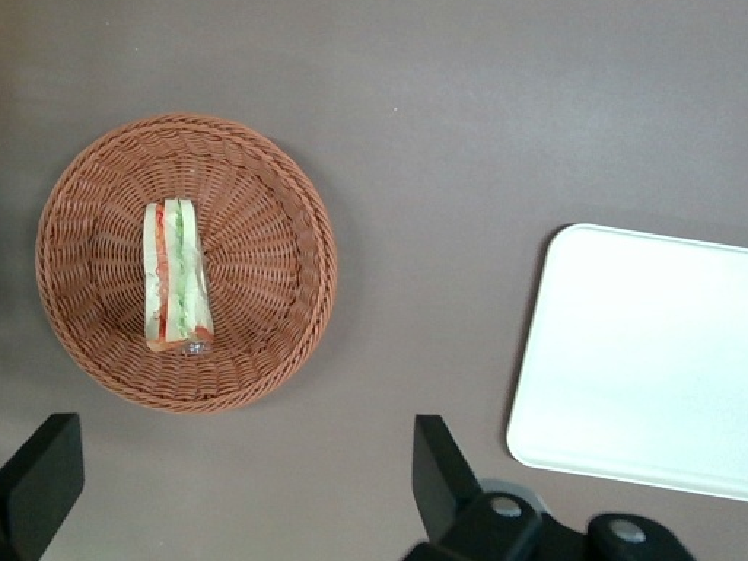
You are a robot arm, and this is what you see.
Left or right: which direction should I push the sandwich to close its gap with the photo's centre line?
right
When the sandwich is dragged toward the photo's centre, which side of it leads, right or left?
right
